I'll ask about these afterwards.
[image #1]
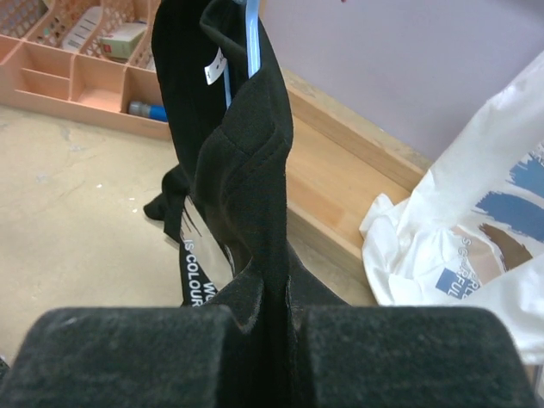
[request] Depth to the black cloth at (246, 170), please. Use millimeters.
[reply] Maybe 105 mm.
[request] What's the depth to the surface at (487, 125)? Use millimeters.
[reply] Roughly 501 mm.
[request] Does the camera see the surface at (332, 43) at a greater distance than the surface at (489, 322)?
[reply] Yes
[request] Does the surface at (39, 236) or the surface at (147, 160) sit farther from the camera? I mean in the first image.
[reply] The surface at (147, 160) is deeper.
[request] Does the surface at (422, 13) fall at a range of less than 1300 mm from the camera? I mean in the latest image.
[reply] Yes
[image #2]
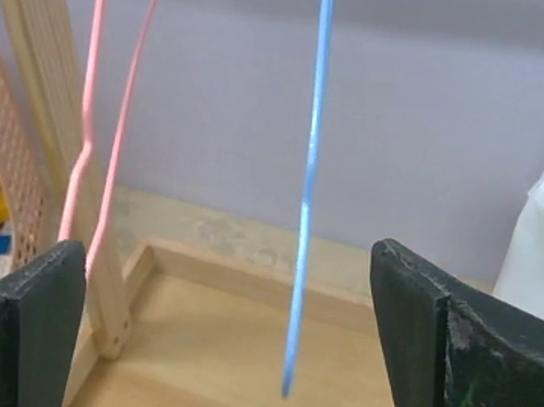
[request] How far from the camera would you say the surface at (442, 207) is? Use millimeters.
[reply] It's roughly 658 mm from the lens.
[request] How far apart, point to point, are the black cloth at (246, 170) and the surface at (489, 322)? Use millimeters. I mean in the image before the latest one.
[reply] The distance is about 81 mm.
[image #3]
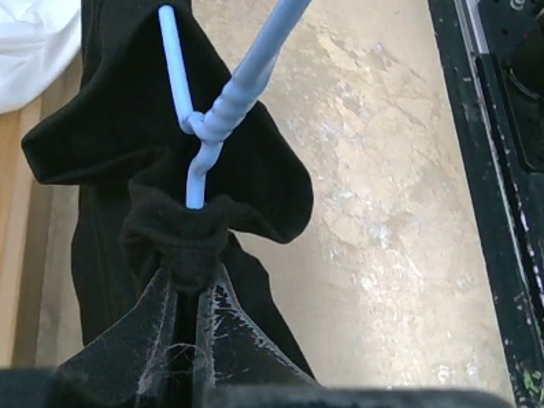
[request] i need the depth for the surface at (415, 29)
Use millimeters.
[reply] It's roughly 550 mm from the lens.
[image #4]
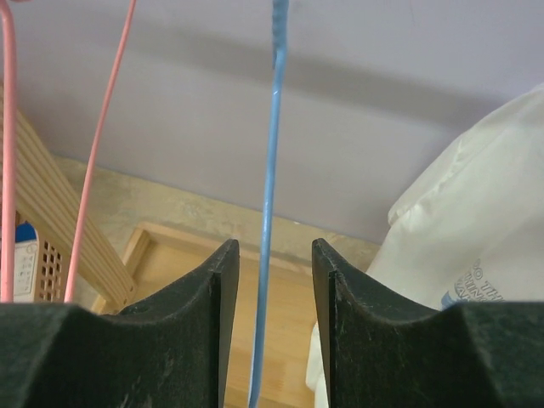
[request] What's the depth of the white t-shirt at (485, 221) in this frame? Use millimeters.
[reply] It's roughly 342 mm from the lens.
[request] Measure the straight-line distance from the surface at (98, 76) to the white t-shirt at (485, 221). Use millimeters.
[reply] I'd say 524 mm.
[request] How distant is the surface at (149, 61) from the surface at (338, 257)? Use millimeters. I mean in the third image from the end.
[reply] Estimated: 320 mm.
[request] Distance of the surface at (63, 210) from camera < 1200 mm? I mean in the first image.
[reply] Yes
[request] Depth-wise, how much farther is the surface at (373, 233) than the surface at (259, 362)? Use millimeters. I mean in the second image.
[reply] Close to 97 mm.
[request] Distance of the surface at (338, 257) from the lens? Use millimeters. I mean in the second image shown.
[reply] It's about 726 mm away.
